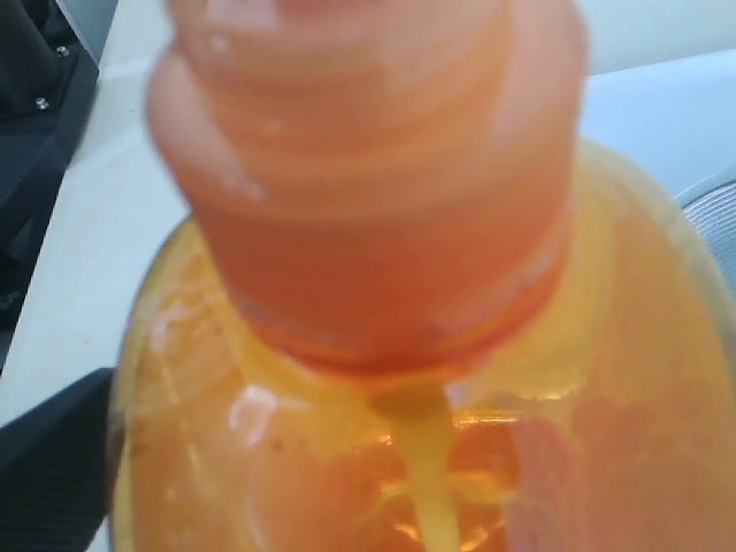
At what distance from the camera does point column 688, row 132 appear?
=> Approximately 35.9 cm.
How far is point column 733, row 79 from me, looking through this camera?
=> Approximately 38.0 cm.
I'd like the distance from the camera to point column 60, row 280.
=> Approximately 38.4 cm.
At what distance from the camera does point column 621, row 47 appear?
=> Approximately 42.3 cm.
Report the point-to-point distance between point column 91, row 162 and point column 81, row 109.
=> Approximately 6.1 cm.
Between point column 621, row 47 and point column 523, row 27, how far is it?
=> Approximately 7.7 cm.
